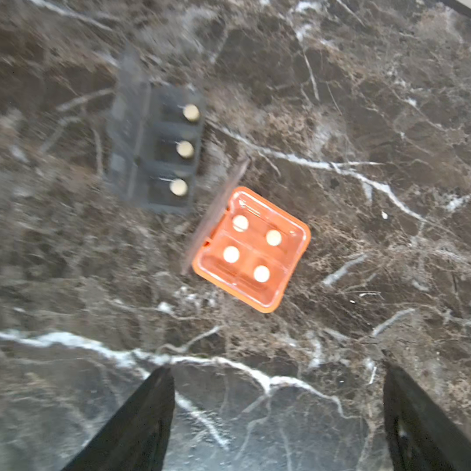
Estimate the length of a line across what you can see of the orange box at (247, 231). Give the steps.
Actual size ≈ 7.4 cm
Edge pixels: (210, 209), (298, 262)
Size in the image = √((298 − 210)² + (262 − 209)²) = 103 px
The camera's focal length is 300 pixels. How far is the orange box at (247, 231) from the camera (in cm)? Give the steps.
Depth = focal length × actual size ÷ size in the image = 300 × 7.4 ÷ 103 = 21.6 cm
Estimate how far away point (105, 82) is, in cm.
23.3
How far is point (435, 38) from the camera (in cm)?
28.8
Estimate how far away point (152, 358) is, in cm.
20.6
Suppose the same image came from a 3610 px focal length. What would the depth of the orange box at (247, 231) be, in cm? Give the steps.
Depth = focal length × actual size ÷ size in the image = 3610 × 7.4 ÷ 103 = 259.4 cm
